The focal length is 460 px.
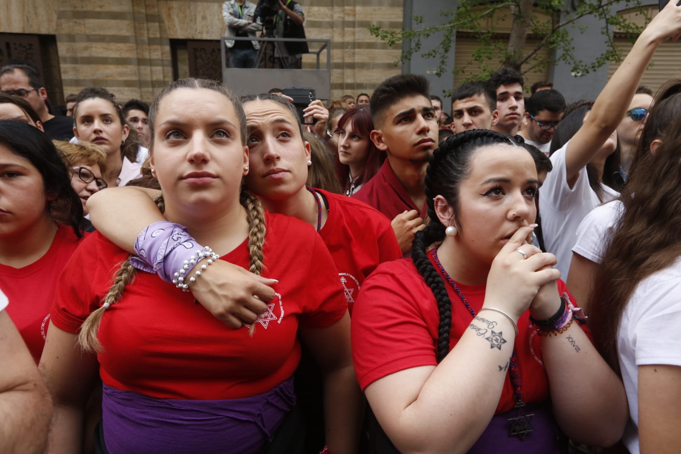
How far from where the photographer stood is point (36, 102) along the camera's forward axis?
516 cm

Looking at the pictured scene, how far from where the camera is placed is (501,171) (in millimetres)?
1583

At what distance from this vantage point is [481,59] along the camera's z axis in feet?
30.3

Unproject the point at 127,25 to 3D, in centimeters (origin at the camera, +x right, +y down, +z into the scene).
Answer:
(-499, -472, 1080)

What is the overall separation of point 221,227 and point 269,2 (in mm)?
6880

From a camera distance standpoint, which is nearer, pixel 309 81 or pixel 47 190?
pixel 47 190

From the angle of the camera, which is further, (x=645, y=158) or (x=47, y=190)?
(x=47, y=190)

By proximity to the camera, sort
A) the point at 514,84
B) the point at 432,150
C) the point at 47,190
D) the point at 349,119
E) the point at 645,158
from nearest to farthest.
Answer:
the point at 645,158 < the point at 47,190 < the point at 432,150 < the point at 349,119 < the point at 514,84

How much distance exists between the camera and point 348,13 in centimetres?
1119

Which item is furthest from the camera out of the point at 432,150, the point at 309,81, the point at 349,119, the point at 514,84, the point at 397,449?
the point at 309,81

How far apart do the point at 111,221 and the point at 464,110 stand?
3578 mm

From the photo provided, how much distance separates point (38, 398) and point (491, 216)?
4.76ft

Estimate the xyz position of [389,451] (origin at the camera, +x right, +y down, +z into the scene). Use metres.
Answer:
(0.16, 0.73, 1.50)

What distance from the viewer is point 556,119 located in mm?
5012

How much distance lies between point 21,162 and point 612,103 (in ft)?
8.86

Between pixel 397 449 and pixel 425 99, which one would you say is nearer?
pixel 397 449

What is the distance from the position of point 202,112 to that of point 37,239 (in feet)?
3.48

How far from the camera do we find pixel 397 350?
1.39 m

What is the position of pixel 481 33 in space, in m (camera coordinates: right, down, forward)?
(3.68, -5.05, 11.97)

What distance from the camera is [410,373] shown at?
1345 mm

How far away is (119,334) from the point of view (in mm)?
1447

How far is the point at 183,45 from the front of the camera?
1156cm

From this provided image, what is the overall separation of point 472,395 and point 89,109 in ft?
13.5
